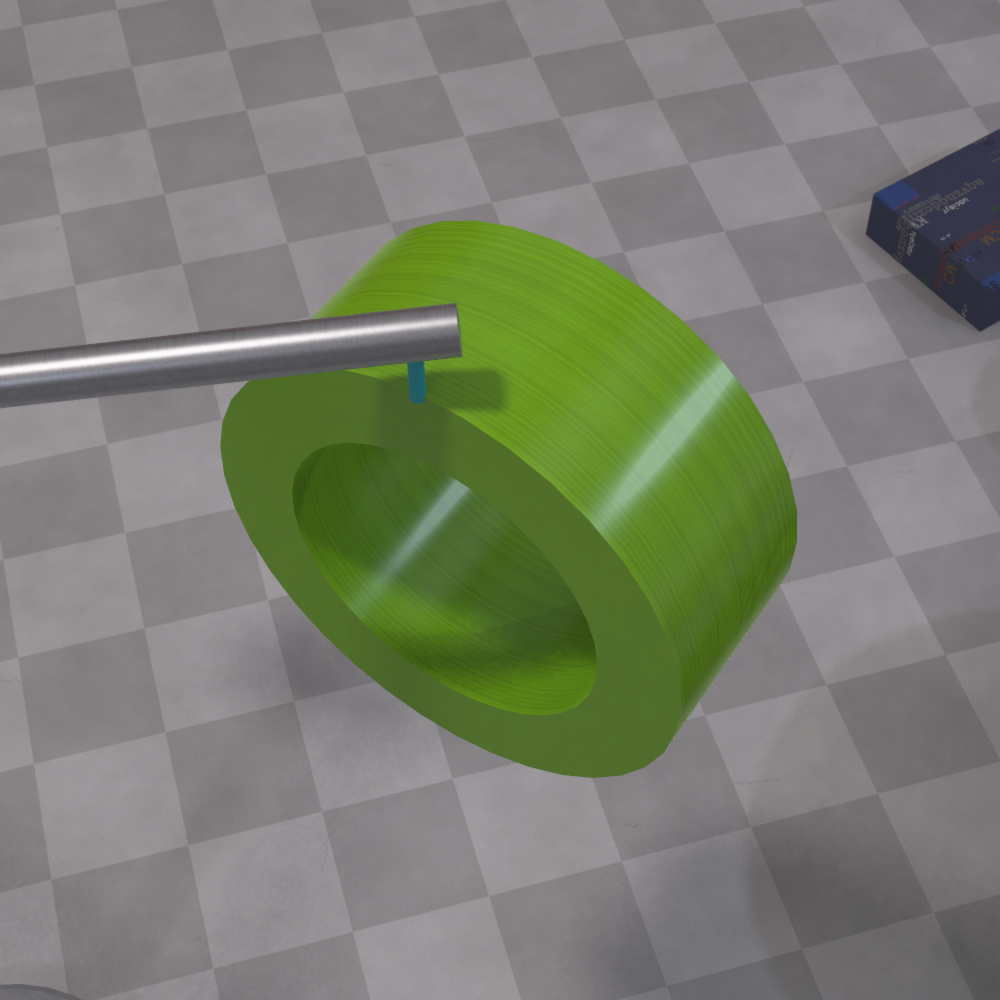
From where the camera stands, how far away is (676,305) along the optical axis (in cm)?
87.4

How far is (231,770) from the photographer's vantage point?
2.360 feet

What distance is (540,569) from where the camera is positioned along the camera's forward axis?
1.428 ft

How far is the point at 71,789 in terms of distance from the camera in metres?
0.715

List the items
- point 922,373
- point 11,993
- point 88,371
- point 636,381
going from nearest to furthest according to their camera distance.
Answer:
point 88,371 → point 636,381 → point 11,993 → point 922,373

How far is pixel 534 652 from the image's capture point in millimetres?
418

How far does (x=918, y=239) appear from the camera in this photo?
868mm

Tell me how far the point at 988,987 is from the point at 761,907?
84 millimetres

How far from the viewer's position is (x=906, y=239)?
876 mm

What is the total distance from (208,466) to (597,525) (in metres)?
0.497

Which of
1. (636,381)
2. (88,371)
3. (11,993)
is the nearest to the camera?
(88,371)

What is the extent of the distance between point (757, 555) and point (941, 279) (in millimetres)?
531

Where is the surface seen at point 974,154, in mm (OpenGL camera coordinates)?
(227, 166, -897)

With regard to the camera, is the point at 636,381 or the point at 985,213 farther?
the point at 985,213

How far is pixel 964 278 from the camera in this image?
2.797 feet

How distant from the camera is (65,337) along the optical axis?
0.863m

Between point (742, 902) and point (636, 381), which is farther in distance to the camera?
point (742, 902)

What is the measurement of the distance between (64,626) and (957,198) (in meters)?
0.452

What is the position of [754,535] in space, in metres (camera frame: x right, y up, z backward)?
(0.050, -0.007, -0.369)

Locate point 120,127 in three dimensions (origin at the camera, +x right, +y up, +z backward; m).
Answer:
(-0.194, 0.190, -0.955)

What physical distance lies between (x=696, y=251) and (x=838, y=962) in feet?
1.197

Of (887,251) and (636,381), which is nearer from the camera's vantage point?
(636,381)
